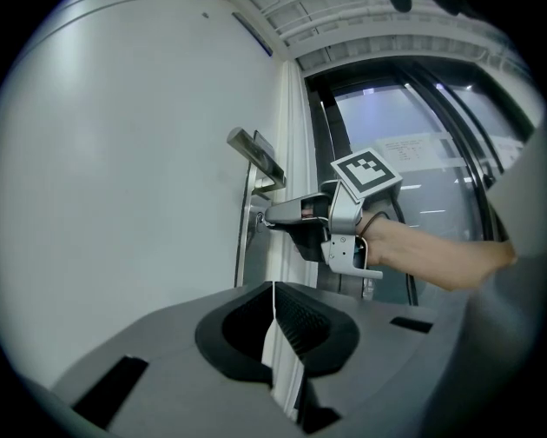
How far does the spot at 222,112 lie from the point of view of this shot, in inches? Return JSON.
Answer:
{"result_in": 7.3}
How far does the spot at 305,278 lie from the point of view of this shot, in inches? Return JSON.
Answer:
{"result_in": 12.0}
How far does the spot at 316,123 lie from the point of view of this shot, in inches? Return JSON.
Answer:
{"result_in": 27.6}
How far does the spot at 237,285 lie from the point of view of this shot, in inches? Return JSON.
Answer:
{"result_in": 7.6}
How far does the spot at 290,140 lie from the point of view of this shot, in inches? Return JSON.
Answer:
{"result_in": 13.3}
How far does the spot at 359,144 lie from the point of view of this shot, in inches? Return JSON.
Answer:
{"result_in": 24.3}
